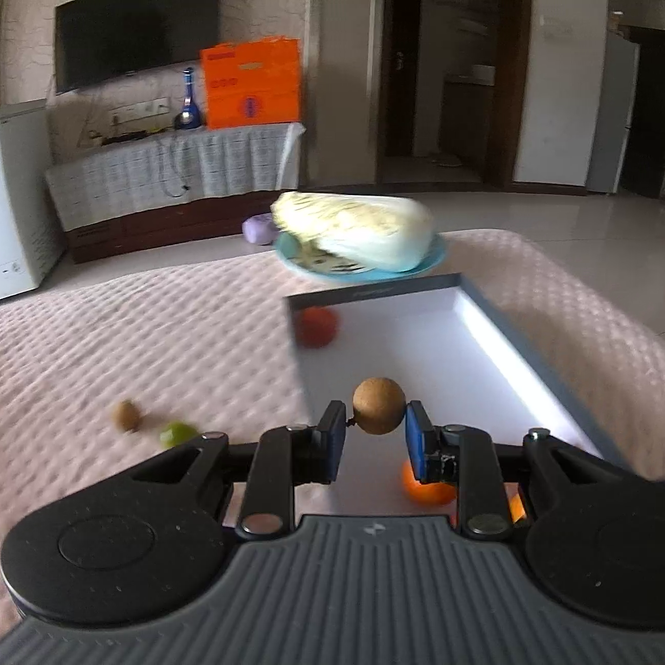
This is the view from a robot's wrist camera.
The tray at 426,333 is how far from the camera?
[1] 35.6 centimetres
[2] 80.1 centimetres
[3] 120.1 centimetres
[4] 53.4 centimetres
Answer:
1
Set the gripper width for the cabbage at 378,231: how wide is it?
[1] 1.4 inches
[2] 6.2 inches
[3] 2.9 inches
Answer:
3
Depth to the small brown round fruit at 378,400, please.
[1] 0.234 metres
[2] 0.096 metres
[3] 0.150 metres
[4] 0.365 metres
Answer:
3
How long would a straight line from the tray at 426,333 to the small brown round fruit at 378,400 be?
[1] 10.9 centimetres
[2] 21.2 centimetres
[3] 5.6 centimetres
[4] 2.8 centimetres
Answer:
2
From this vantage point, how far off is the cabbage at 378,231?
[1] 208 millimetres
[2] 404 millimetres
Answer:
2
